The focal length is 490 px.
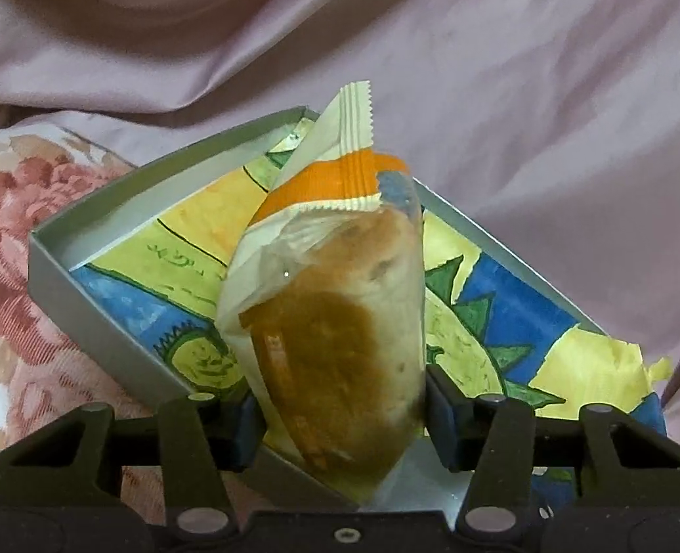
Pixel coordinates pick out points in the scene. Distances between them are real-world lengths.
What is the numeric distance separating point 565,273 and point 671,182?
11.8 cm

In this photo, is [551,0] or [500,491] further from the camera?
[551,0]

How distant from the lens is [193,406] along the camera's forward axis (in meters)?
0.096

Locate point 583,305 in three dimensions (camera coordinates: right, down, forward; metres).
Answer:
(0.214, 0.027, 0.395)

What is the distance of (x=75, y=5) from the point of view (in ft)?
0.779

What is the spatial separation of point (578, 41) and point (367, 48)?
0.491ft

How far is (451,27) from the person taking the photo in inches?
12.00

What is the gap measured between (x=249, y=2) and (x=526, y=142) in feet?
0.723

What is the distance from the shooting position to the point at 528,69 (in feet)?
0.971

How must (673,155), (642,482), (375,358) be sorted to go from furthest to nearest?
(673,155), (375,358), (642,482)

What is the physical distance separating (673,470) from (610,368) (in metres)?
0.237

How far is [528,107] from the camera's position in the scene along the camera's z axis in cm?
30.3

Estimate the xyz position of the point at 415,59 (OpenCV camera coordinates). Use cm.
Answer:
(5.3, -15.2, 31.8)

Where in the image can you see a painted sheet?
(480,308)

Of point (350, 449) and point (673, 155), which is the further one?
point (673, 155)

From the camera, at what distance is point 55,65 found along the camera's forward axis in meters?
0.249

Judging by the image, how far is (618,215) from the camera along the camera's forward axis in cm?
33.3

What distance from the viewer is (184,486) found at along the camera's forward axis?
6.7 centimetres
